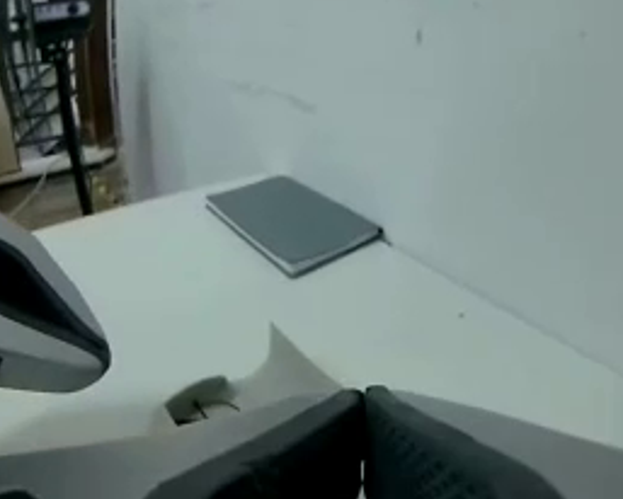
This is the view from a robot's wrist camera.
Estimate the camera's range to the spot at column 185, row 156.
96.5 centimeters
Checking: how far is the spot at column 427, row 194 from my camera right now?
40.6 centimeters
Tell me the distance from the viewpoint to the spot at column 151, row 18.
96.1 centimeters
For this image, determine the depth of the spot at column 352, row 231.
46.7 centimeters
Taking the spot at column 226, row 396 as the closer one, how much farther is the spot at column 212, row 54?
42.5 centimeters
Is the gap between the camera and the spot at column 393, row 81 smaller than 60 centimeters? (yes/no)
Yes
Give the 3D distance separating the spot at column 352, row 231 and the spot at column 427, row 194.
10.9 centimeters
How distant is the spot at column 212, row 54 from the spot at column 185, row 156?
32.6 centimeters
